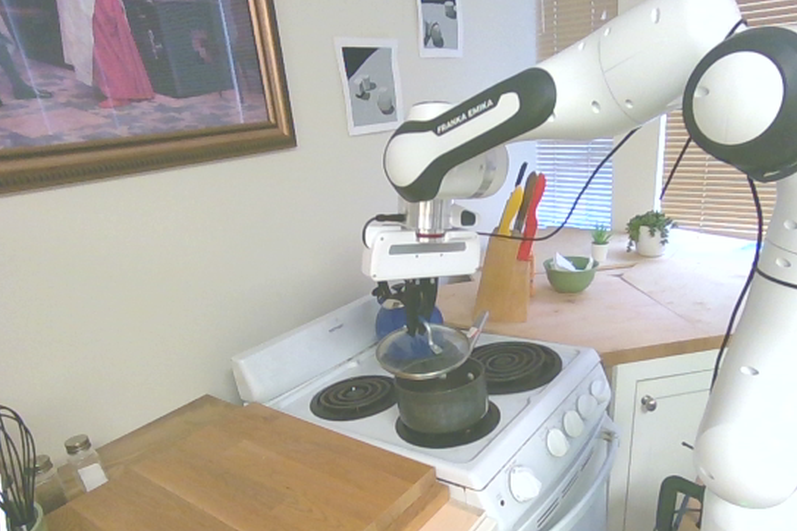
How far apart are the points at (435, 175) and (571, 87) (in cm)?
18.9
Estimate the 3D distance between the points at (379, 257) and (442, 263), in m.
0.112
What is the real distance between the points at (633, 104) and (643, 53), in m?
0.050
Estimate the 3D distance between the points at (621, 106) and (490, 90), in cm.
14.3
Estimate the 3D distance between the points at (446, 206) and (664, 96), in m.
0.369
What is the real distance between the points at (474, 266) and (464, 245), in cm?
4.0
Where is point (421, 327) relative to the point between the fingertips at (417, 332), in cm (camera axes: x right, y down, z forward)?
0.8, -0.7, -0.9
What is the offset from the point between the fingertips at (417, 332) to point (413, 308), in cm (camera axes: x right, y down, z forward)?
-0.6, -3.7, -3.0
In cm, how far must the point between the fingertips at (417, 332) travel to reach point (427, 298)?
6.1
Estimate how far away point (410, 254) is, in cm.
90.3
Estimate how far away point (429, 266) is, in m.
0.927
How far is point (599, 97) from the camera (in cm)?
60.9
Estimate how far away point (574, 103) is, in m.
0.621
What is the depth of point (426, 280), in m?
0.941
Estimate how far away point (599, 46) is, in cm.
59.4
